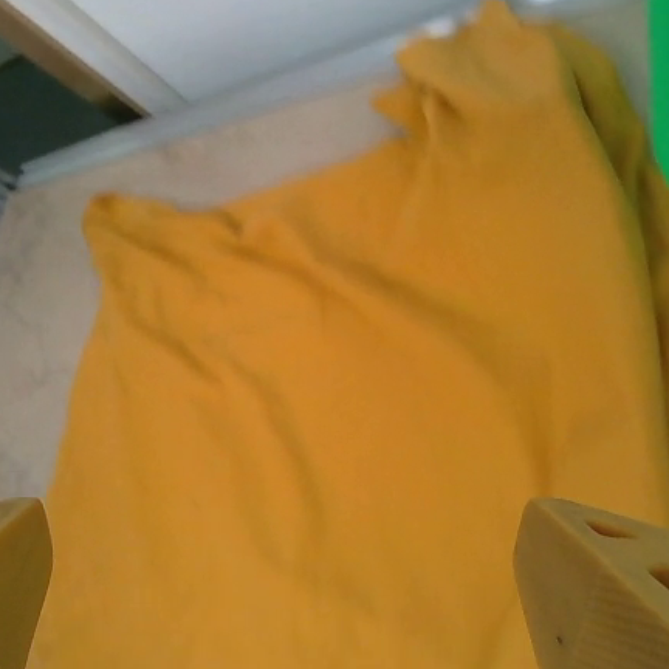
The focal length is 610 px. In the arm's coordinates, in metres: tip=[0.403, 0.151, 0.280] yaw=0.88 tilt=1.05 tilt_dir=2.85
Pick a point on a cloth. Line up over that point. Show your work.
Cloth: pixel (375, 406)
Going straight down, the gripper lands at: (593, 581)
Offset right in the picture ≈ -0.109 m
Offset up in the picture ≈ 0.104 m
Picture right, in the arm's axes = (cos(yaw), sin(yaw)) = (cos(0.88), sin(0.88)) = (0.637, 0.771)
Picture up, in the arm's axes = (-sin(yaw), cos(yaw)) = (-0.771, 0.637)
Move = offset right × picture right + offset up × picture up = -0.109 × (0.637, 0.771) + 0.104 × (-0.771, 0.637) = (-0.150, -0.018) m
Goal = tip + move = (0.403, 0.151) + (-0.150, -0.018) = (0.253, 0.133) m
Distance to move = √((-0.150)² + (-0.018)²) = 0.151 m
Lined up already (within 0.02 m)? 0.151 ≥ 0.02, so no
